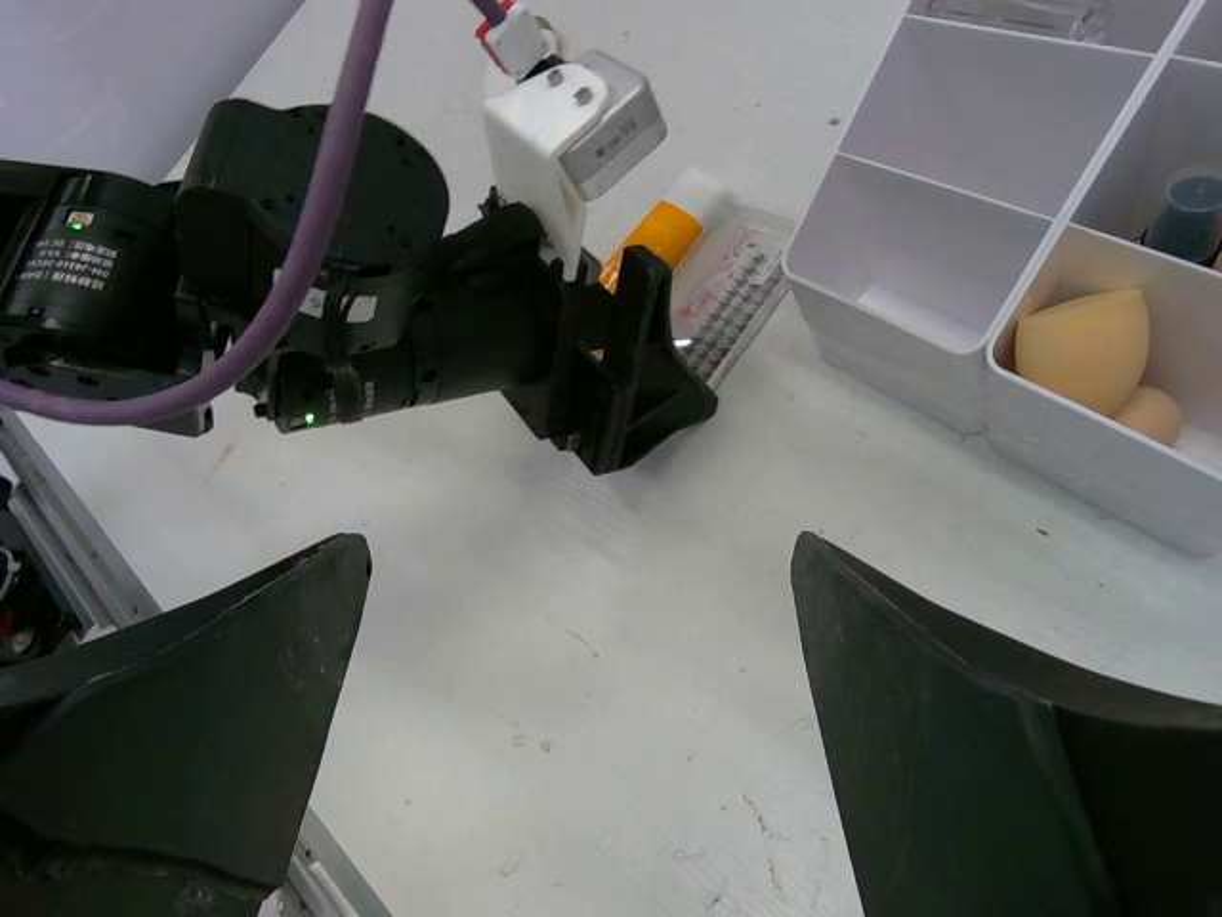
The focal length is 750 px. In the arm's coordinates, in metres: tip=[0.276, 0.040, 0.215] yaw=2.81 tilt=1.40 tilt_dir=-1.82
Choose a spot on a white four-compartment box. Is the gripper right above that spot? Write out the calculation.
White four-compartment box: pixel (999, 172)
Spot straight below the gripper: (792, 721)
Offset right in the picture ≈ 0.123 m
Offset up in the picture ≈ 0.203 m
Picture right, in the arm's axes = (cos(yaw), sin(yaw)) = (cos(2.81), sin(2.81)) = (-0.946, 0.326)
Picture up, in the arm's axes = (-sin(yaw), cos(yaw)) = (-0.326, -0.946)
Move = offset right × picture right + offset up × picture up = 0.123 × (-0.946, 0.326) + 0.203 × (-0.326, -0.946) = (-0.183, -0.152) m
New position = tip + move = (0.276, 0.040) + (-0.183, -0.152) = (0.093, -0.112) m
Distance to move = √((-0.183)² + (-0.152)²) = 0.238 m
Lined up (within 0.02 m)? 0.238 ≥ 0.02, so no
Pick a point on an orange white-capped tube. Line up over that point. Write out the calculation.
Orange white-capped tube: pixel (697, 201)
Spot straight below the gripper: (792, 721)
Offset right in the picture ≈ -0.023 m
Offset up in the picture ≈ 0.303 m
Picture right, in the arm's axes = (cos(yaw), sin(yaw)) = (cos(2.81), sin(2.81)) = (-0.946, 0.326)
Picture up, in the arm's axes = (-sin(yaw), cos(yaw)) = (-0.326, -0.946)
Move = offset right × picture right + offset up × picture up = -0.023 × (-0.946, 0.326) + 0.303 × (-0.326, -0.946) = (-0.077, -0.294) m
New position = tip + move = (0.276, 0.040) + (-0.077, -0.294) = (0.199, -0.254) m
Distance to move = √((-0.077)² + (-0.294)²) = 0.304 m
Already lined up (within 0.02 m)? 0.304 ≥ 0.02, so no
